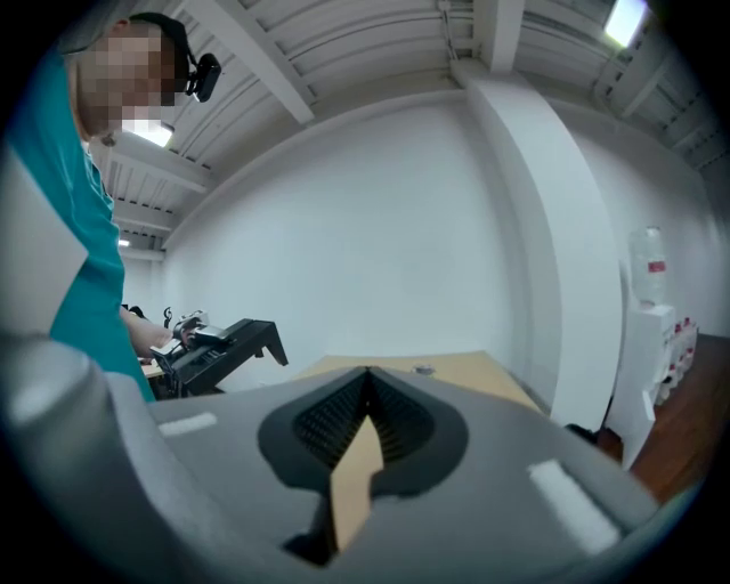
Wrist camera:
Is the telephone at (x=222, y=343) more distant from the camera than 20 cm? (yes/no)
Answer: yes
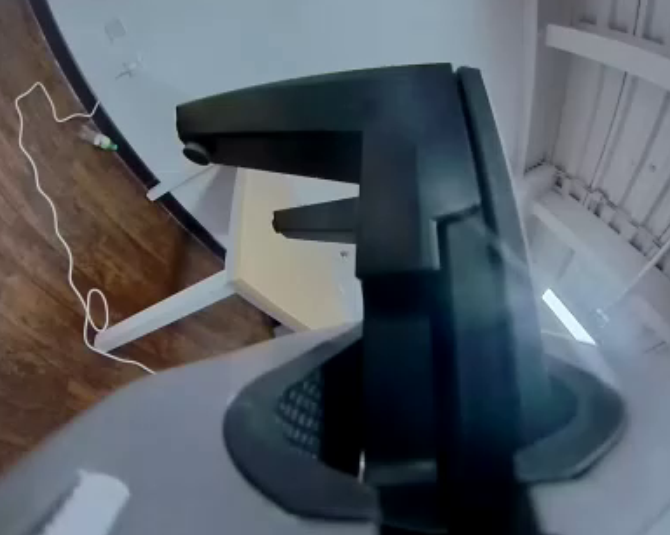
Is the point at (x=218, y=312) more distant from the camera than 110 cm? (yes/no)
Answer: yes
